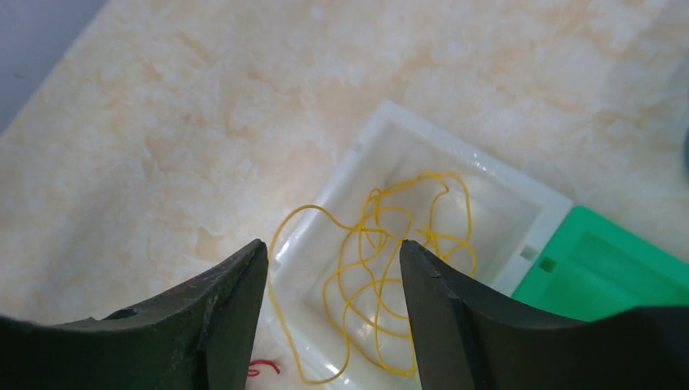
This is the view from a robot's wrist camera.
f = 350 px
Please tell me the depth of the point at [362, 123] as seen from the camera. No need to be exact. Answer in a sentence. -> The camera is 30 cm from the point at [362, 123].
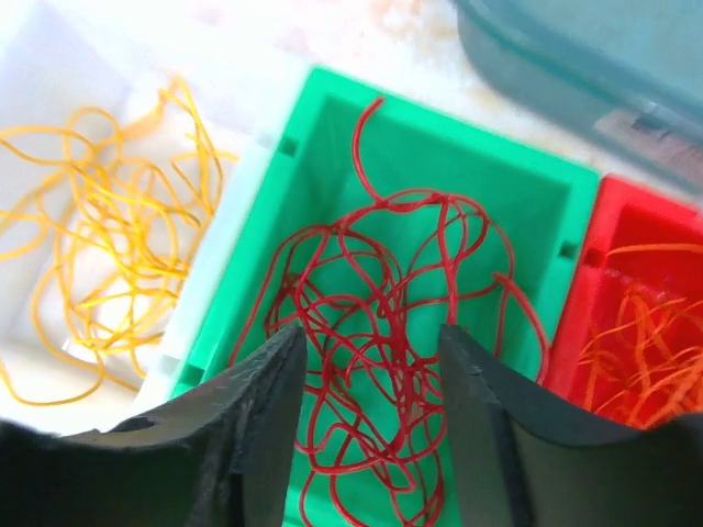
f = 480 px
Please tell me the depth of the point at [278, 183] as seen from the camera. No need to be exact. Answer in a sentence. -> The camera is 18 cm from the point at [278, 183].
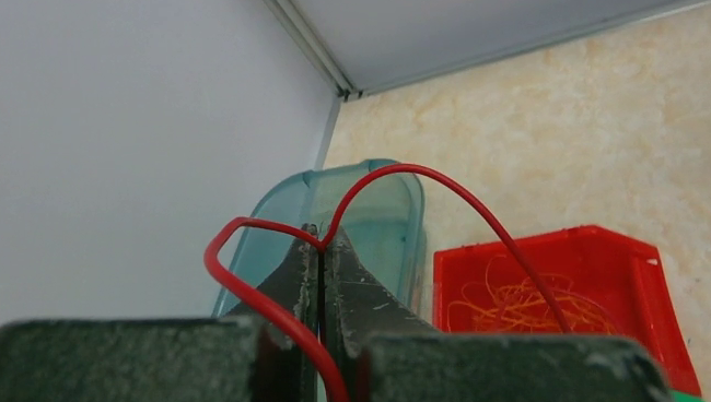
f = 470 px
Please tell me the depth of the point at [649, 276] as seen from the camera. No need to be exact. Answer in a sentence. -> The camera is 40 cm from the point at [649, 276].
